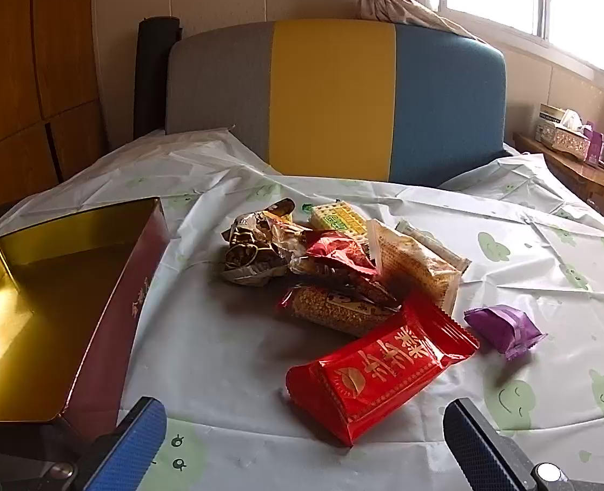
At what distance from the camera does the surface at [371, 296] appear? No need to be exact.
It's roughly 23 centimetres from the lens.
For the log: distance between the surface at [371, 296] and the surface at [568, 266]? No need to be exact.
About 33 centimetres, straight-line.
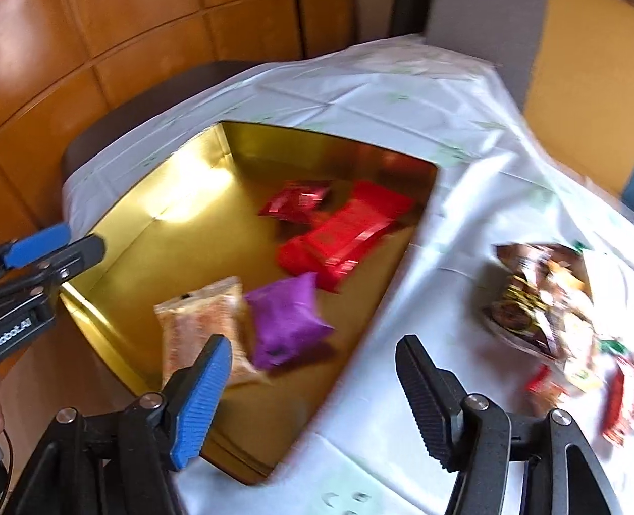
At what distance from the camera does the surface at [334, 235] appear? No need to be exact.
It's roughly 25 centimetres from the lens.
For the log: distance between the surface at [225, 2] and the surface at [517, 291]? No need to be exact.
About 110 centimetres, straight-line.
